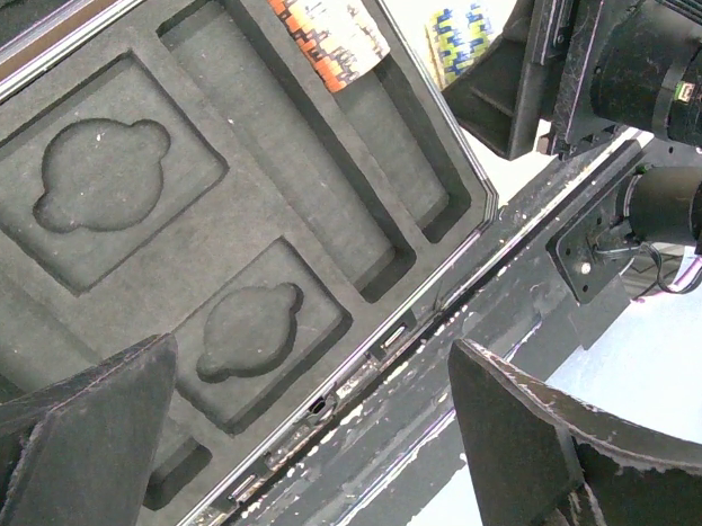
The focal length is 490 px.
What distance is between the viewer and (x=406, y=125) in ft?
0.964

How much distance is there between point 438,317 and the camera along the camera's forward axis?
1.220 ft

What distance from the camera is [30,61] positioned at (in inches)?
7.51

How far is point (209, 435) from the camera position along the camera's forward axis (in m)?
0.252

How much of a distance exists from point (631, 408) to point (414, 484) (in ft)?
0.807

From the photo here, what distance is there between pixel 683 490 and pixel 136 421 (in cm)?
10.9

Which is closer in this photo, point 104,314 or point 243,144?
point 104,314

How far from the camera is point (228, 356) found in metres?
0.264

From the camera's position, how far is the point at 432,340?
0.368m

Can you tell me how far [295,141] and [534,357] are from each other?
27.8 centimetres

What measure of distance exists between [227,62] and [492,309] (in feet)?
0.867

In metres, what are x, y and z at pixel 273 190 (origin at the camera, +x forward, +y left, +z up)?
(0.241, 0.039, 0.036)

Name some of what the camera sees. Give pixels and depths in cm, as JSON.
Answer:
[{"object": "tray", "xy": [112, 175], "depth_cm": 22.4}]

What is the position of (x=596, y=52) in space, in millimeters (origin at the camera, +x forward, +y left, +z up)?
(222, -111, 96)

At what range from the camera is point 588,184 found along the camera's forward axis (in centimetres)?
40.7

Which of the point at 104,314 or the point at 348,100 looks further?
the point at 348,100

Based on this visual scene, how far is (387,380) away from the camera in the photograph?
35.6cm

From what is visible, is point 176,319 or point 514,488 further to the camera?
point 176,319
